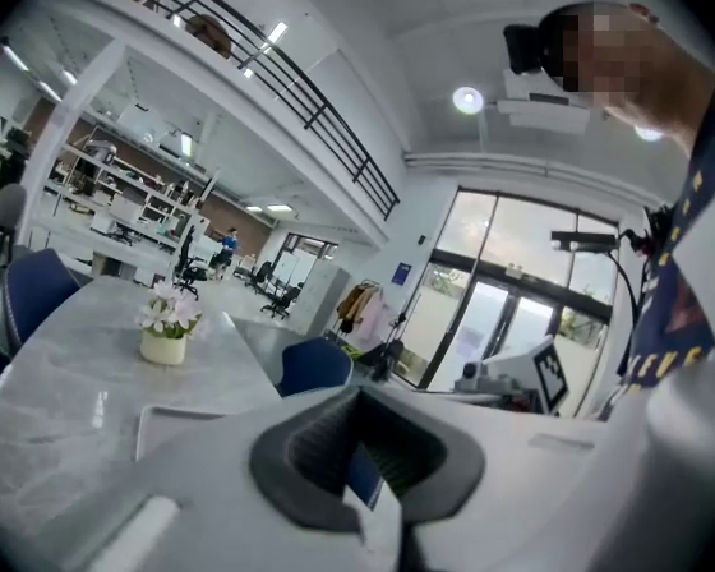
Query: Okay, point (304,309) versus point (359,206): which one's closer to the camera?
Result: Point (359,206)
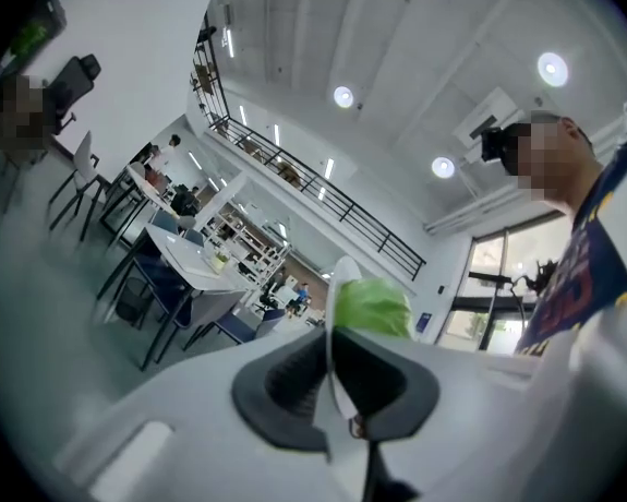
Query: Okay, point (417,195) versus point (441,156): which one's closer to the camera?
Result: Point (441,156)
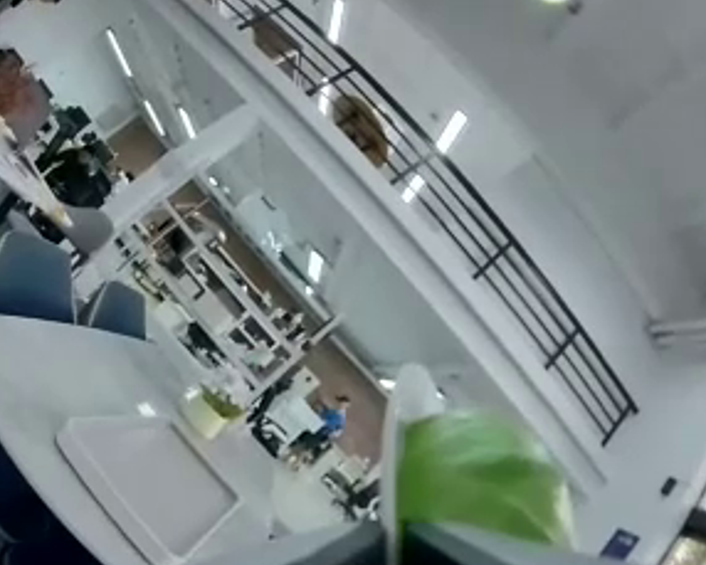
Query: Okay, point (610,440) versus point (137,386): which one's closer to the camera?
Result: Point (137,386)
